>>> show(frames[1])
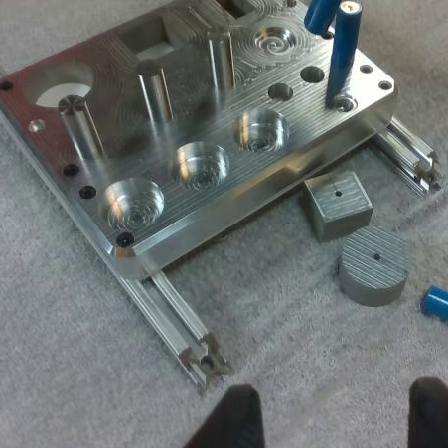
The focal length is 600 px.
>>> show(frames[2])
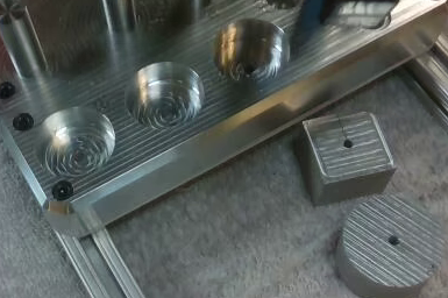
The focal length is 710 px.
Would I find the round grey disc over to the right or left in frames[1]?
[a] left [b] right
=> b
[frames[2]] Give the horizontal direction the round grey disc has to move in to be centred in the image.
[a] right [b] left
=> b
